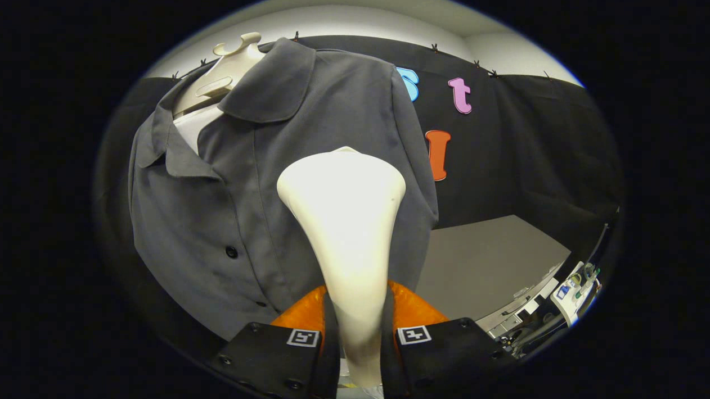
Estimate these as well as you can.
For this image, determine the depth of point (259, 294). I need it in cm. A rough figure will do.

18 cm

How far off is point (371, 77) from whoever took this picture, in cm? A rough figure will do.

15 cm

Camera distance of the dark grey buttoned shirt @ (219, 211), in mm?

148 mm

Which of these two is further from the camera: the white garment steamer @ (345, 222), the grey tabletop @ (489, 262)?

the grey tabletop

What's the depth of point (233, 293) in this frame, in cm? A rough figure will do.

17 cm

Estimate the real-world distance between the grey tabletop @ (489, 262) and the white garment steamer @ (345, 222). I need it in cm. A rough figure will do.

42 cm

